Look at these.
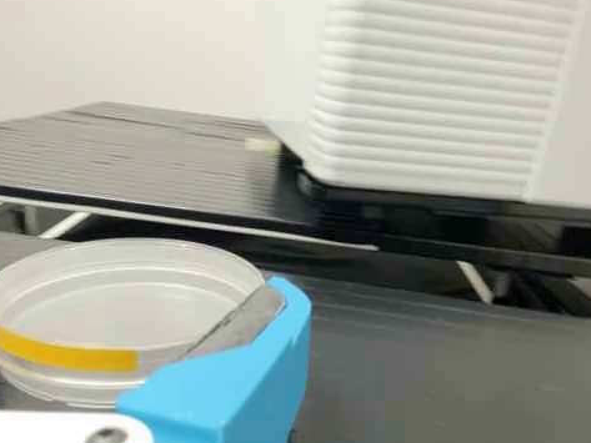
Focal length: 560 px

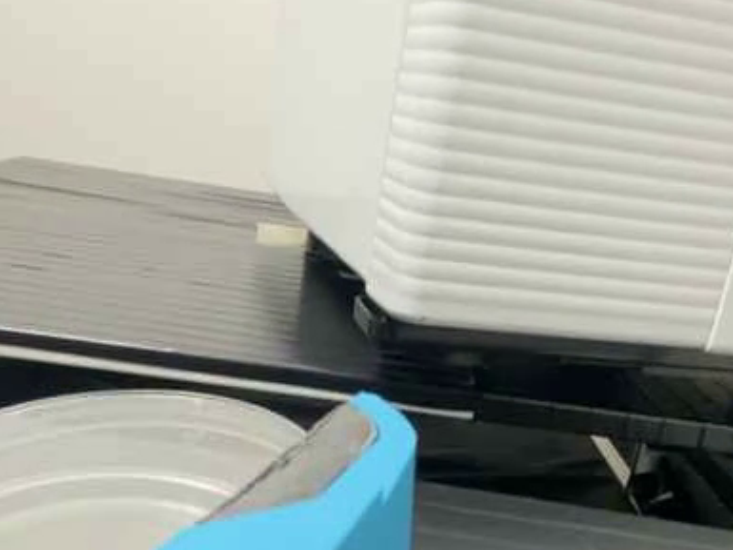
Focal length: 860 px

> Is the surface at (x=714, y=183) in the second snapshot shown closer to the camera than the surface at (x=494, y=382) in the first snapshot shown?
No.
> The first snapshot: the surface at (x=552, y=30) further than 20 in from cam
No.
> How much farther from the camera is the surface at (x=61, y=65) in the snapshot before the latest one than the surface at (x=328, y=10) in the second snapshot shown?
19.2 in.
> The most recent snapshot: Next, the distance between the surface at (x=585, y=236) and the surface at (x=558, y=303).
Approximately 1.0 in.
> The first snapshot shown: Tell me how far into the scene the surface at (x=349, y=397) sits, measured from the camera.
Approximately 7.5 in.
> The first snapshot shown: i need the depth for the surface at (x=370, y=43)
Approximately 11.8 in.
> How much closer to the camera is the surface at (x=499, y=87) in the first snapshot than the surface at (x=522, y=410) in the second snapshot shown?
2.5 in.
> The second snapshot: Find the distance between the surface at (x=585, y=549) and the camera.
Approximately 9.6 in.
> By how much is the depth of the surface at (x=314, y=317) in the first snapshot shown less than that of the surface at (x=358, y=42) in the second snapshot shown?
5.2 in.
